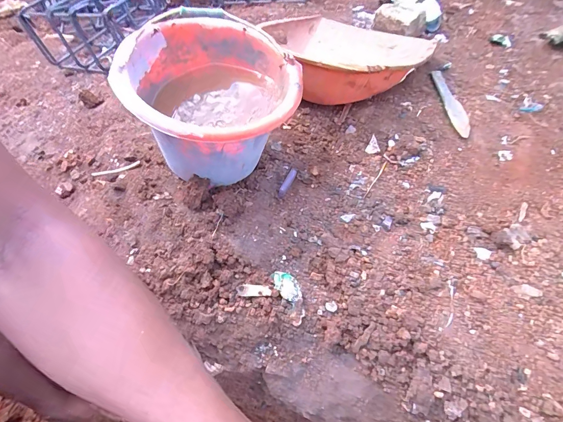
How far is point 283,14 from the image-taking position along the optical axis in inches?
43.31

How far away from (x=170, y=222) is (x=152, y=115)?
179 mm

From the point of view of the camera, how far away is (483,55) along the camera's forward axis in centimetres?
98.7

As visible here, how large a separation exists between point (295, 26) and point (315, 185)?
1.889ft

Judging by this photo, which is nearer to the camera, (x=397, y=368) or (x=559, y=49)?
(x=397, y=368)

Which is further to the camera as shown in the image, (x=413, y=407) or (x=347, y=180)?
(x=347, y=180)

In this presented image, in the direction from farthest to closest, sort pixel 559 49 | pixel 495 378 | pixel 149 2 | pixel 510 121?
pixel 149 2 > pixel 559 49 > pixel 510 121 > pixel 495 378

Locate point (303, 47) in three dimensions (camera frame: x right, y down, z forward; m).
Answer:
(0.062, -0.479, 0.981)

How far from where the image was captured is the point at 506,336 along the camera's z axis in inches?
18.87

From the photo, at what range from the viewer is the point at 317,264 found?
1.728ft

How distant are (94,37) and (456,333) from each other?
132.9 centimetres

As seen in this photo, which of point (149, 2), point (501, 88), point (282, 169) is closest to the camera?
point (282, 169)

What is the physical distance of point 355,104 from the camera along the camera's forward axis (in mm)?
794

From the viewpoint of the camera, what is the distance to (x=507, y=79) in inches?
36.31

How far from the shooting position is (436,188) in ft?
2.187

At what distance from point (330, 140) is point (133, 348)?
61.3 cm

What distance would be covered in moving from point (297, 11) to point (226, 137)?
2.731 feet

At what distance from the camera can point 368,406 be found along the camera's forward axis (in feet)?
1.521

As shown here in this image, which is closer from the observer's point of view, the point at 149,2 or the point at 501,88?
the point at 501,88

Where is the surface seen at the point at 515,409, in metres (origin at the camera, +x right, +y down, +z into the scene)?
(0.301, 0.256, 0.439)

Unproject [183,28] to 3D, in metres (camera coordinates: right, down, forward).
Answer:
(-0.173, -0.319, 0.581)

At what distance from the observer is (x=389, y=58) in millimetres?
951

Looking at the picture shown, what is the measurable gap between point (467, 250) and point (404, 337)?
21.3 centimetres
